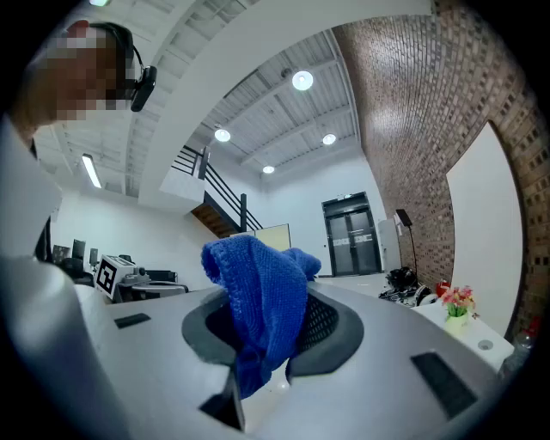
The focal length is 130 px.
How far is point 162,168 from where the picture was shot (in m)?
1.69

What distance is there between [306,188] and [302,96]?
409.8cm

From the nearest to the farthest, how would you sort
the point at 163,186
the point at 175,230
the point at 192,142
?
1. the point at 163,186
2. the point at 175,230
3. the point at 192,142

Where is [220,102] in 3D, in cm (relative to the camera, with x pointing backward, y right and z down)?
(-364.3, -195.0, -415.8)

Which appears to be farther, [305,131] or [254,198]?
[254,198]

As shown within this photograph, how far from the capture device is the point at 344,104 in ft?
12.49

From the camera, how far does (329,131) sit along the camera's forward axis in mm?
5203

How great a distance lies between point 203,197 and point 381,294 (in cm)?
495.4

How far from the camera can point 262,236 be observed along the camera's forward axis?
3193 mm

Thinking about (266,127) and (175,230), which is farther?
(266,127)

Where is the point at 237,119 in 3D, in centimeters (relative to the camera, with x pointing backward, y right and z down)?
(-426.9, -140.3, -374.5)

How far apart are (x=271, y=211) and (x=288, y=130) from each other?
14.146ft

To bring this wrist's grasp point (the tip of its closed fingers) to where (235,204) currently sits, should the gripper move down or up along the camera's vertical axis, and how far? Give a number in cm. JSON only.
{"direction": "up", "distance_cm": 44.5}

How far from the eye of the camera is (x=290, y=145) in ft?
19.92

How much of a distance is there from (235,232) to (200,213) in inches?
54.54

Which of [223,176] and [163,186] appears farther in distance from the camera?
[223,176]

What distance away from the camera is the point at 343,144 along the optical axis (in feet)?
18.42

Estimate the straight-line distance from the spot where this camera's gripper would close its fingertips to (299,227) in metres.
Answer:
6.35

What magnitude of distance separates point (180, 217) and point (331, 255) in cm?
608.4

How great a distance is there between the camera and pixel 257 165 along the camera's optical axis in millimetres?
7337

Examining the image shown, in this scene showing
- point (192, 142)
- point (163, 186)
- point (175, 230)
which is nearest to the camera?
point (163, 186)

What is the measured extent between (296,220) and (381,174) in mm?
4223

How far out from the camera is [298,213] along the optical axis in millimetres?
6468

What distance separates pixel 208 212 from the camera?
3981 mm

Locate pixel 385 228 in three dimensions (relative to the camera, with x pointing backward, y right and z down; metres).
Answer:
(-3.486, 3.671, 0.395)

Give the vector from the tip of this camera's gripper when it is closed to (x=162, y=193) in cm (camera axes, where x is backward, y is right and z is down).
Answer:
(-234.4, -256.5, -57.3)

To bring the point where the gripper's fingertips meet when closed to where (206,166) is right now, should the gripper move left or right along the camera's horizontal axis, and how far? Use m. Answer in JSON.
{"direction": "left", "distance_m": 2.031}
